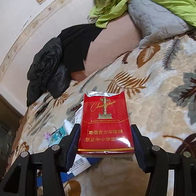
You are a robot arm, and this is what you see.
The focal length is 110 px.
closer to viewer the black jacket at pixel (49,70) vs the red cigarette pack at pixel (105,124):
the red cigarette pack
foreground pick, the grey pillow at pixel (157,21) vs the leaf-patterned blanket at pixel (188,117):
the leaf-patterned blanket
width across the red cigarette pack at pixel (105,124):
5.0 centimetres
